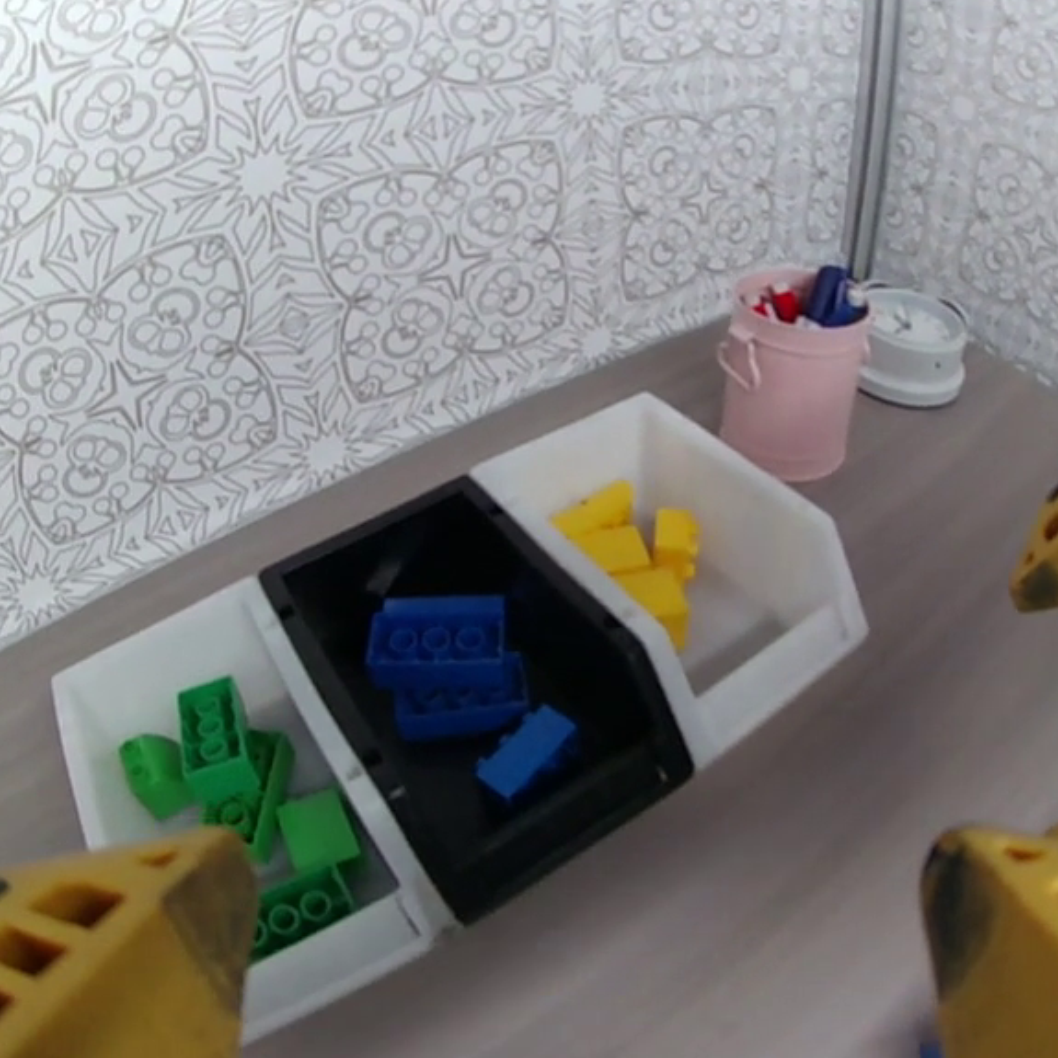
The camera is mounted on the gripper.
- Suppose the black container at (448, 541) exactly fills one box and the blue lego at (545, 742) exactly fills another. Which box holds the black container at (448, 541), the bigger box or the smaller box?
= the bigger box
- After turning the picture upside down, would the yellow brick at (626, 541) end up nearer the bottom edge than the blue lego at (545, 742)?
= yes
